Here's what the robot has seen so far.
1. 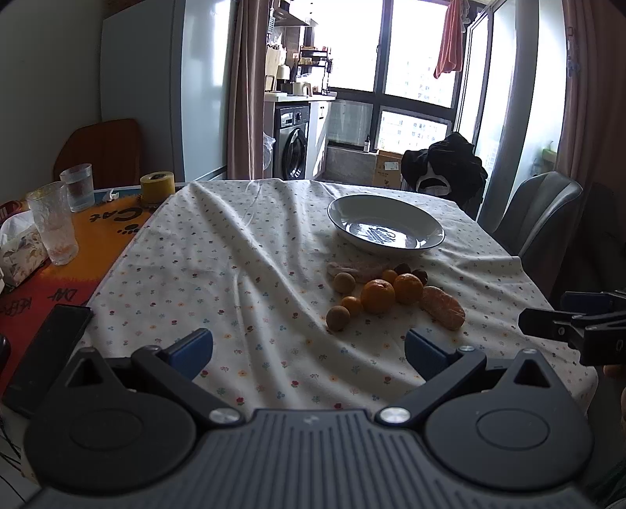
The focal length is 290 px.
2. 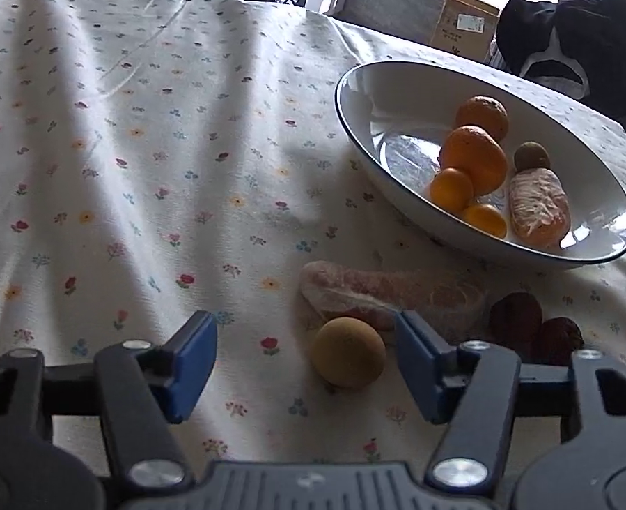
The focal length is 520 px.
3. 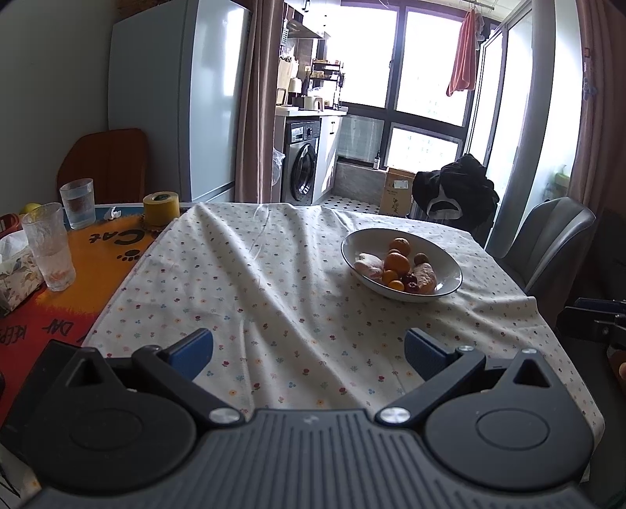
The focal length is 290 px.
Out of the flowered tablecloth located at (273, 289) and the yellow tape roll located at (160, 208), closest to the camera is the flowered tablecloth.
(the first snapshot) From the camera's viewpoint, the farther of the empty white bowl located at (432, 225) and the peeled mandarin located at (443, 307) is the empty white bowl.
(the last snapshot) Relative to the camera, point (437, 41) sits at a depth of one hundred ninety-nine centimetres.
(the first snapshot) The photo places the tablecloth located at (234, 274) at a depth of thirty-eight centimetres.
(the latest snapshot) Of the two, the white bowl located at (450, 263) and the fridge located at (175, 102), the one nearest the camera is the white bowl.
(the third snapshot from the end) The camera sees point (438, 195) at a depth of one hundred thirty-one centimetres.
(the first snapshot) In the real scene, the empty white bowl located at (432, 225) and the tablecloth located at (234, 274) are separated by thirty-five centimetres, point to point.
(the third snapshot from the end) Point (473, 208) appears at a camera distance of one hundred thirty-three centimetres.
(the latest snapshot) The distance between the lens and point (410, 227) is sixty-six centimetres.
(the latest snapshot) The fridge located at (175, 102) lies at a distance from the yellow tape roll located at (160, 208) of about sixty-one centimetres.
